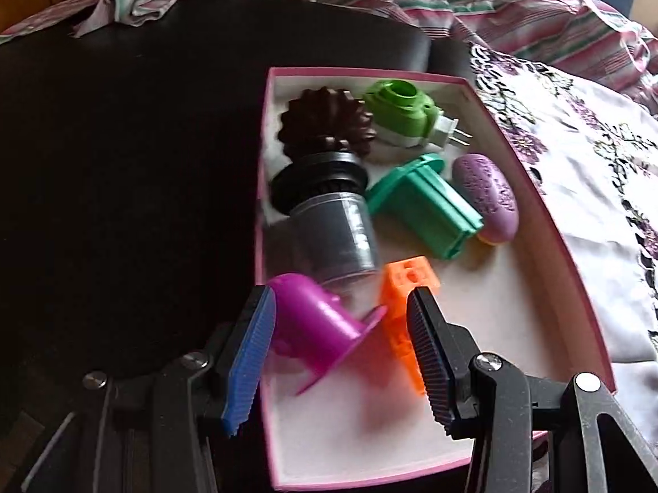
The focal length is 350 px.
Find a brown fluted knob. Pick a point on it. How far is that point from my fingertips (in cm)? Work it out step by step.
Where the fingertips would meet: pixel (338, 293), depth ~ 13.1 cm
Brown fluted knob: pixel (325, 118), depth ~ 21.3 cm
Forward = object depth - fingertip depth = 21.3 - 13.1 = 8.2 cm
Right of the fingertips ~ -0.9 cm
Down from the fingertips ~ -8.7 cm
Straight-line distance = sqrt(forward**2 + right**2 + down**2) = sqrt(8.2**2 + (-0.9)**2 + (-8.7)**2) = 12.0 cm
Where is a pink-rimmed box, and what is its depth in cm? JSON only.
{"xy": [359, 428], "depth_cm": 14.7}
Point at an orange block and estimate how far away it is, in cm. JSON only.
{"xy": [406, 274], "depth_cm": 16.3}
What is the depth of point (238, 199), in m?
0.238
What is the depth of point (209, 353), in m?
0.080
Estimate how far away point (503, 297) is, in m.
0.201
